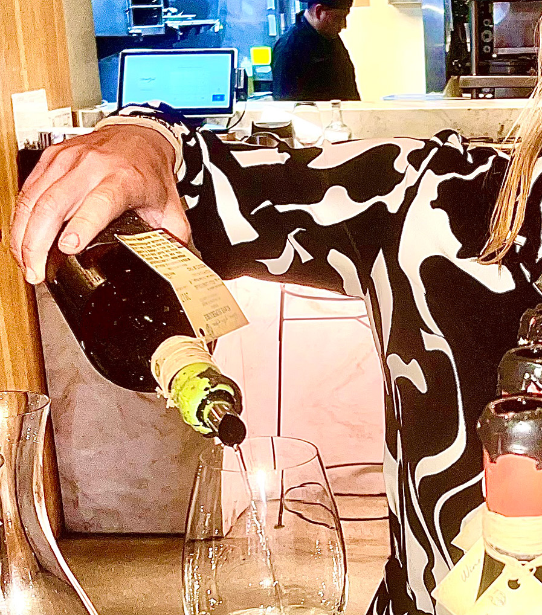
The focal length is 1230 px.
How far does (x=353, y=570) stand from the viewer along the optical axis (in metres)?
3.00

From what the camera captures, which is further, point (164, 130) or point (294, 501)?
point (164, 130)

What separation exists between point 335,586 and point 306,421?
2.56 meters

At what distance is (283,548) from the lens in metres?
0.76

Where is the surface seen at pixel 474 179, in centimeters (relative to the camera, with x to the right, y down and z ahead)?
(23, -14, 140)

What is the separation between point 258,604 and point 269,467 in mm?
90

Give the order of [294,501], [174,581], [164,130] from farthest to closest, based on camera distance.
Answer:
[174,581] → [164,130] → [294,501]

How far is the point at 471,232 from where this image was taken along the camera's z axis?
1.37m

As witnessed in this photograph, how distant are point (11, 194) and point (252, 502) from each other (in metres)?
2.84

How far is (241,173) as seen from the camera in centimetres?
140

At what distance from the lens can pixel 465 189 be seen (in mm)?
1394

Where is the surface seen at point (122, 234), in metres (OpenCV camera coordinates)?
(-0.13, -0.06, 1.08)

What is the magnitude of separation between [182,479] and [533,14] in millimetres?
3417

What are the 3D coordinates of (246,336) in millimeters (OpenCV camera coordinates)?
(-64, 78, 3254)

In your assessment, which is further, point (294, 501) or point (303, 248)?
point (303, 248)

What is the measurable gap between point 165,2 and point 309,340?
382 cm

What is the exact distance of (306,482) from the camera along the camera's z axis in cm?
76

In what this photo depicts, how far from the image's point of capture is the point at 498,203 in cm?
134

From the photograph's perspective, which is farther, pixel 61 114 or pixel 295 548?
pixel 61 114

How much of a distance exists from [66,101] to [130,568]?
149 cm

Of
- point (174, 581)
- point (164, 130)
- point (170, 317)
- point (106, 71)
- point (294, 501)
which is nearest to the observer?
point (294, 501)

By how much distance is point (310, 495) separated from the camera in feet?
2.49

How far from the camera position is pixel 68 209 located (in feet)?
3.28
